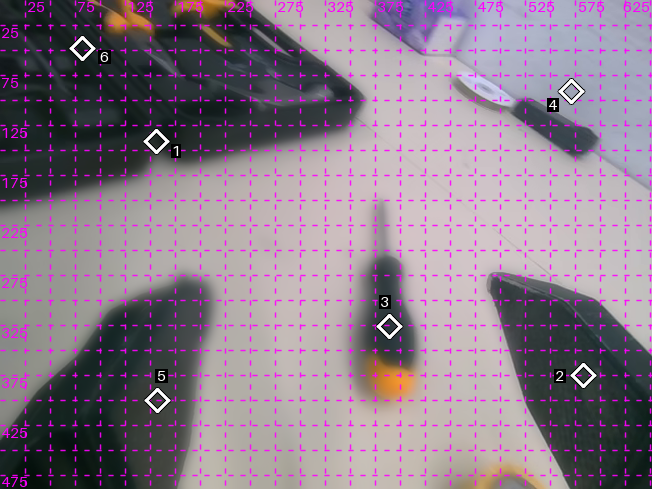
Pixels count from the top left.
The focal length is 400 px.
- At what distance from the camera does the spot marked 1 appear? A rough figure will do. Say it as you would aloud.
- Twenty-three centimetres.
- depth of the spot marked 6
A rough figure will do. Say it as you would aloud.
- Twenty-five centimetres.
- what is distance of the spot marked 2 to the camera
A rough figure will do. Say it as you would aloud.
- Seven centimetres.
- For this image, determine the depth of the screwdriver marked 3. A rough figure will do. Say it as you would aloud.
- Nineteen centimetres.
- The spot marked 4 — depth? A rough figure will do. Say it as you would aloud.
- Fifty-nine centimetres.
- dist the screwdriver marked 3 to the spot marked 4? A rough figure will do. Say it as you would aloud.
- Fifty-nine centimetres.
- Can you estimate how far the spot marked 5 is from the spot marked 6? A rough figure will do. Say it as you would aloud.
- Twenty-seven centimetres.
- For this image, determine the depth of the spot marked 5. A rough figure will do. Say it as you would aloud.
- Seven centimetres.
